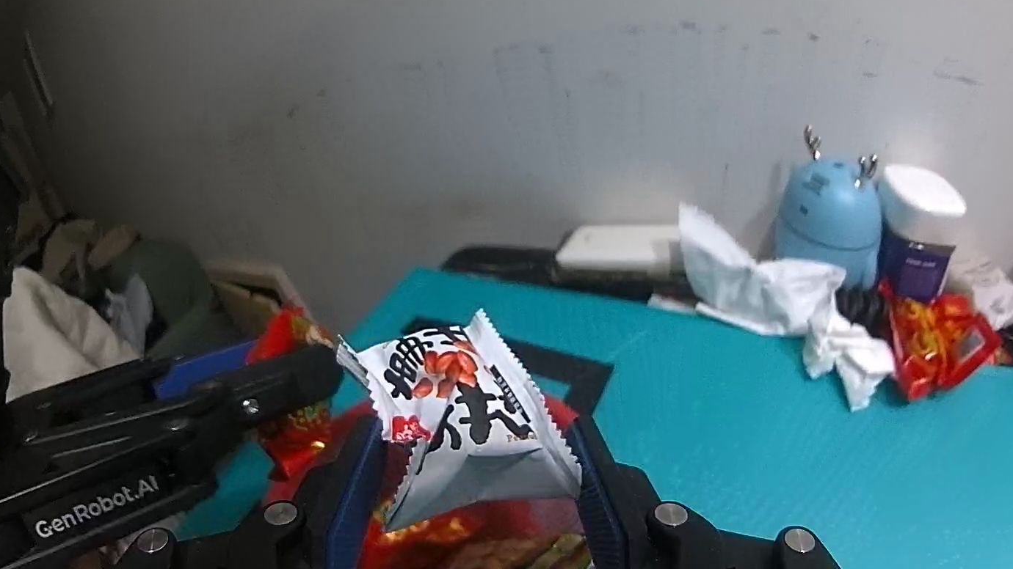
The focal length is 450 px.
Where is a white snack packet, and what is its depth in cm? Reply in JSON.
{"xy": [451, 391], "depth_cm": 11.2}
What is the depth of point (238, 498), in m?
0.277
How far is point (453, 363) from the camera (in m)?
0.117
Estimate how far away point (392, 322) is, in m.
0.394
